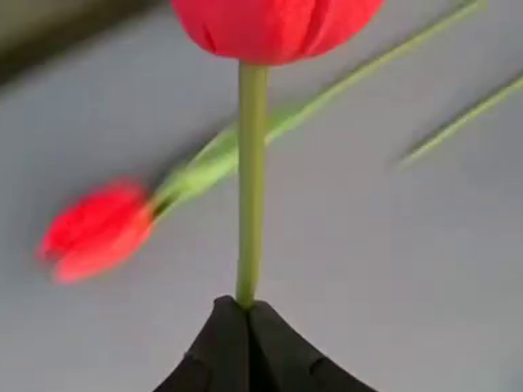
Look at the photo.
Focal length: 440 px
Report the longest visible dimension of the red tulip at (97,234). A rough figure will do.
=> I'd say 5 centimeters.
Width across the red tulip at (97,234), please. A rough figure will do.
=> roughly 3 centimeters
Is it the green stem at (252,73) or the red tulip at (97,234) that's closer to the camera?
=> The green stem.
